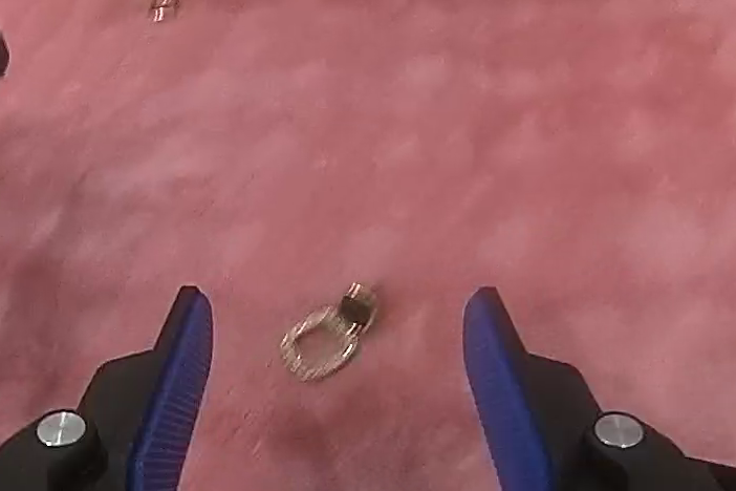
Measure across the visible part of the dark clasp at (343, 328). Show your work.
Real size ≈ 2.5 cm
Edge pixels: (286, 368), (375, 307)
Apparent size = √((375 - 286)² + (368 - 307)²) = 108 px
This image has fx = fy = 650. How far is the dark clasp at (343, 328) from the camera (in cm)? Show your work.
Depth = focal length × real size / apparent size = 650 × 2.5 / 108 = 15.0 cm
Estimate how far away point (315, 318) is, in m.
0.152
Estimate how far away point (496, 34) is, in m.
0.209
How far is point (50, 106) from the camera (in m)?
0.244
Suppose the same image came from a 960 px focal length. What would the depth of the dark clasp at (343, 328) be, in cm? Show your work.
Depth = focal length × real size / apparent size = 960 × 2.5 / 108 = 22.2 cm
